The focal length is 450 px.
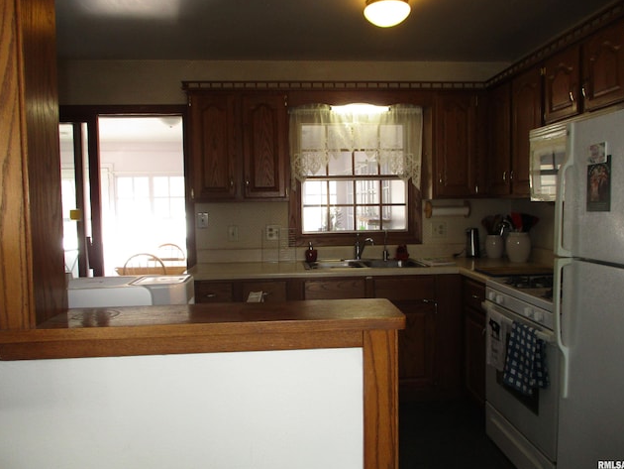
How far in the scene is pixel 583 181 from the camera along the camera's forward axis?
172 centimetres

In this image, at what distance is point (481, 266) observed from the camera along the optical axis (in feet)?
9.92

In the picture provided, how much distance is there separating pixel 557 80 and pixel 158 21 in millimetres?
2304

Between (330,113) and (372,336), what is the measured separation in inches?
102

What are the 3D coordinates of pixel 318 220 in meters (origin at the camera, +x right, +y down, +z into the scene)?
(0.05, -0.11, 3.61)

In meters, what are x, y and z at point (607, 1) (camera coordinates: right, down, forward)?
(1.63, -1.28, 2.46)

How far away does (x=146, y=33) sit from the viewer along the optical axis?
2.85 metres

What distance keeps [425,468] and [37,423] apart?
192 centimetres

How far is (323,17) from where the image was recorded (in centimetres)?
261

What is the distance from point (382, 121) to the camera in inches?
133

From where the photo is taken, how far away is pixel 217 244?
137 inches

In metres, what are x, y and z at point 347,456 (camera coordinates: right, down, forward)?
(0.08, 0.51, 1.03)

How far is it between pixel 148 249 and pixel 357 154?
15.7ft

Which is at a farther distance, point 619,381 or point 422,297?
point 422,297

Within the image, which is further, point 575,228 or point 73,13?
point 73,13

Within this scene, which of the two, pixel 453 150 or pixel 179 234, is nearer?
pixel 453 150

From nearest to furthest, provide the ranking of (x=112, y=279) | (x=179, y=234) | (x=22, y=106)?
1. (x=22, y=106)
2. (x=112, y=279)
3. (x=179, y=234)

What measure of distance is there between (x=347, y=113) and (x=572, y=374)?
7.51ft

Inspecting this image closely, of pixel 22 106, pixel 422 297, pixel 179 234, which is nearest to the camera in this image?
pixel 22 106

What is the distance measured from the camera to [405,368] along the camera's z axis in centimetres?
304

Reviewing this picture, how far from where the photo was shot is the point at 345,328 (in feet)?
3.25

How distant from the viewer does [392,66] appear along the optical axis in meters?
3.50

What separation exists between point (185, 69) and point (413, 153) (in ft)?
6.06
